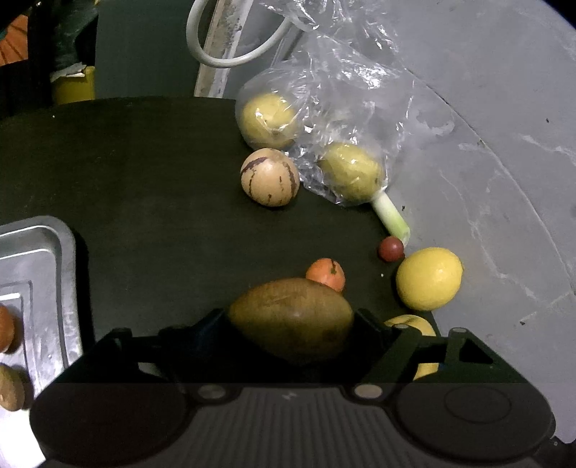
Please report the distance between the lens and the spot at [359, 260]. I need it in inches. About 9.4 in.
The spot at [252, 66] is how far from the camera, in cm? About 48.4 cm.
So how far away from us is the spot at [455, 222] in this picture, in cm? About 21.3 cm.
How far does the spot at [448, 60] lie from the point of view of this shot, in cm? About 17.8 cm.
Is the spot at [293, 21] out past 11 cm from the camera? Yes.
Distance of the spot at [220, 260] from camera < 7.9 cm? No.
